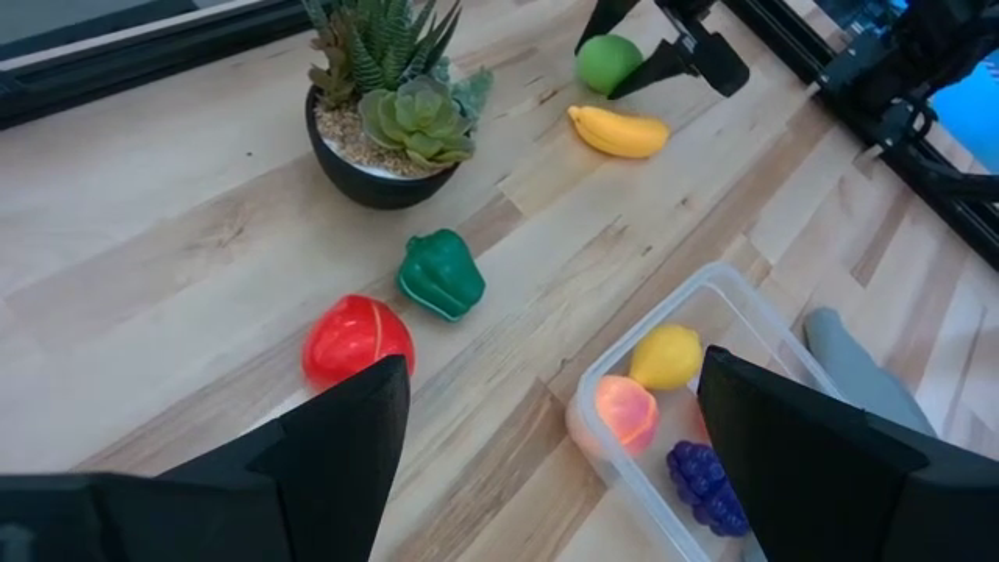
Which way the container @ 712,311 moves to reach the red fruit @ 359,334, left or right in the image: left.
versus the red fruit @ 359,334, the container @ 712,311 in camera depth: farther
